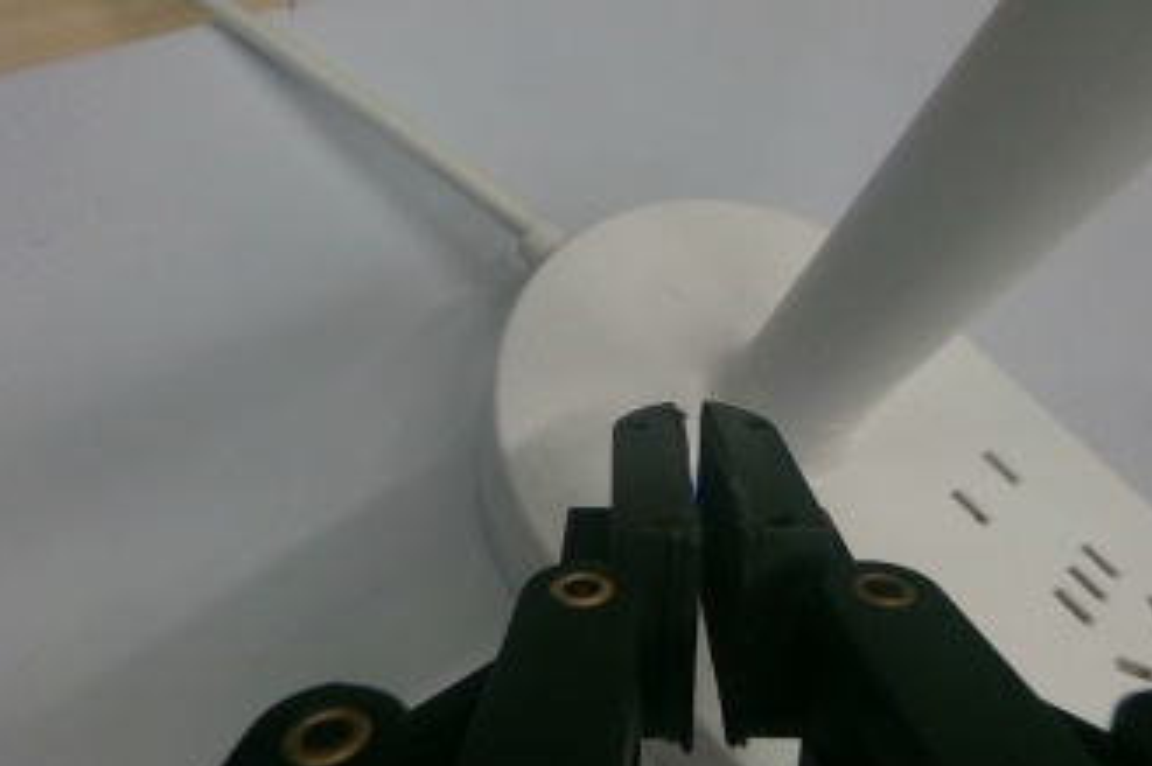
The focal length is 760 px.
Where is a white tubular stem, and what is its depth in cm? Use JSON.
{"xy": [1080, 82], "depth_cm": 6.8}
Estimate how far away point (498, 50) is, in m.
0.21
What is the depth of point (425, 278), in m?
0.17
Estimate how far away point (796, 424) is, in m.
0.12
